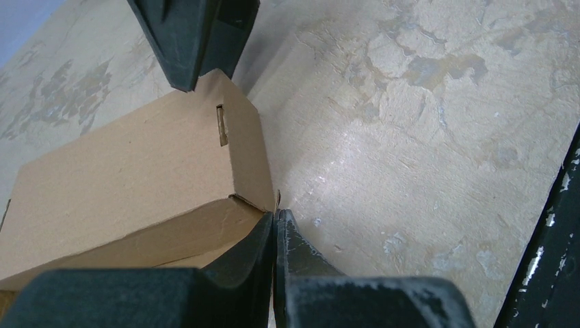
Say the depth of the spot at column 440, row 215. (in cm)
15.6 cm
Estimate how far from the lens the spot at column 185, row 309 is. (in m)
0.038 m
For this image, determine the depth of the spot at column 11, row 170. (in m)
0.326 m
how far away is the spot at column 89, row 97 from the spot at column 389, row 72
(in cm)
32.7 cm
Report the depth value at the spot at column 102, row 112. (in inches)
12.2 in
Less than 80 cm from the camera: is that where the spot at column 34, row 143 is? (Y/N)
Y
